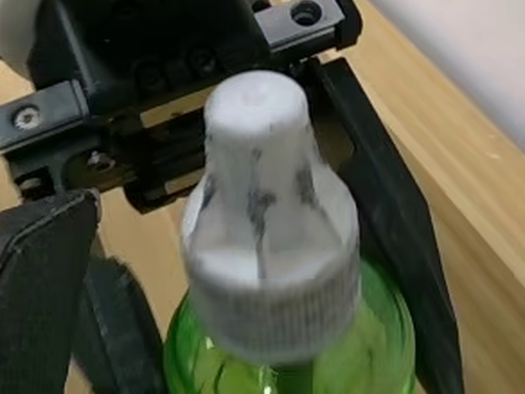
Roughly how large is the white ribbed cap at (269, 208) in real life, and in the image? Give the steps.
True span ≈ 4.2 cm
Opposite edges: (265, 72), (275, 365)
Span in the image = √((275 - 265)² + (365 - 72)²) = 293 px
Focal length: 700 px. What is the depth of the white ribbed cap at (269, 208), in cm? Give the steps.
Distance = focal length · true span / span in the image = 700 · 4.2 / 293 = 10.0 cm
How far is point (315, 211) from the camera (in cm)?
9.7
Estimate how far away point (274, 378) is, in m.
0.102
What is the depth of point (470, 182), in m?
0.366
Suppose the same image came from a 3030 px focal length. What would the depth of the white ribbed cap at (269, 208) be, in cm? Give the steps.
Distance = focal length · true span / span in the image = 3030 · 4.2 / 293 = 43.4 cm
